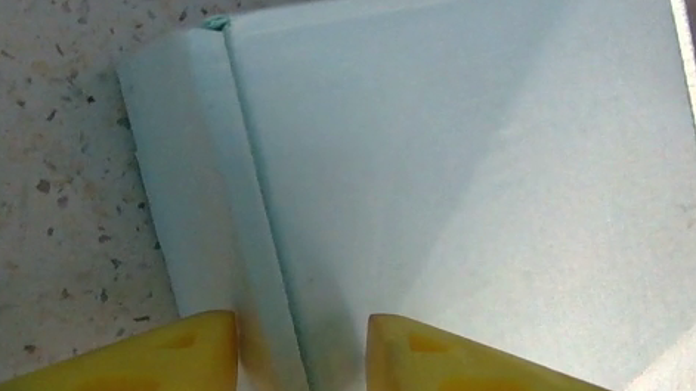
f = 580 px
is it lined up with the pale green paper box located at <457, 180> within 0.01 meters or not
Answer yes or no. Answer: no
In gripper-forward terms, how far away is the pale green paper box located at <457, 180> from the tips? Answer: around 2.6 centimeters
